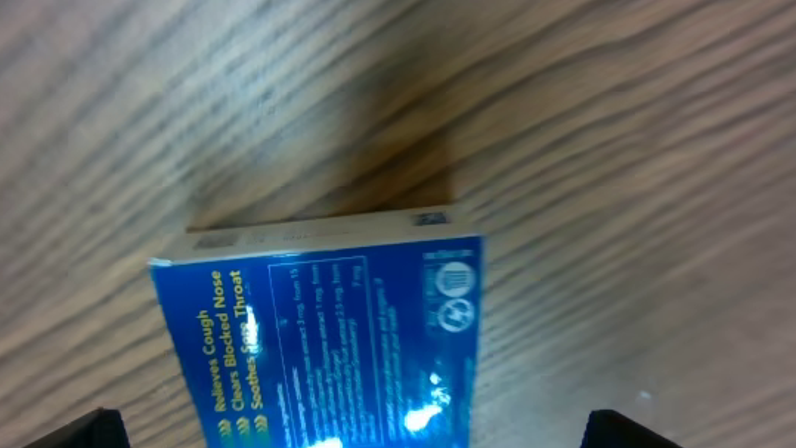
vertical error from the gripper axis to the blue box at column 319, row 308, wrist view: Up: 1.1 cm.
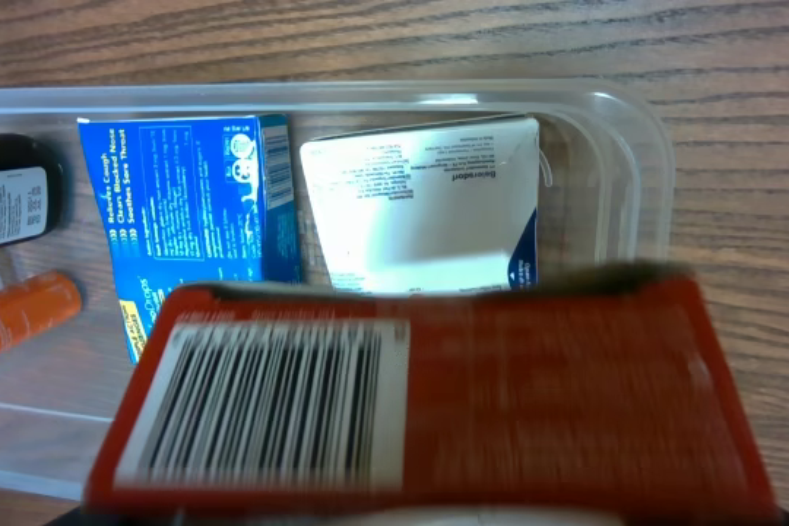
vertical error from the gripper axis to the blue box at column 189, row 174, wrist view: Up: 2.4 cm.
